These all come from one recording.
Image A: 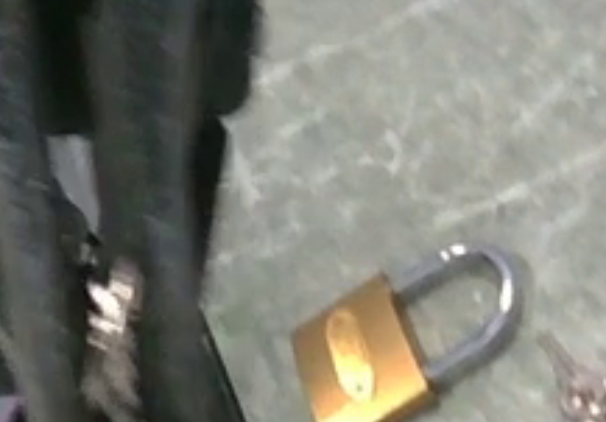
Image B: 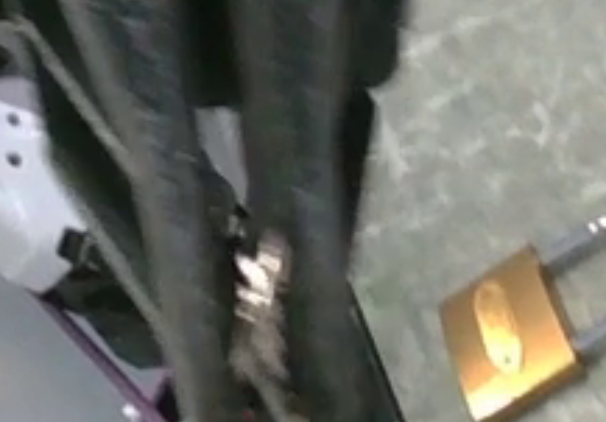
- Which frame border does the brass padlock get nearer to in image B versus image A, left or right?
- right
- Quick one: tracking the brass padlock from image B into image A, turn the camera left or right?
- left
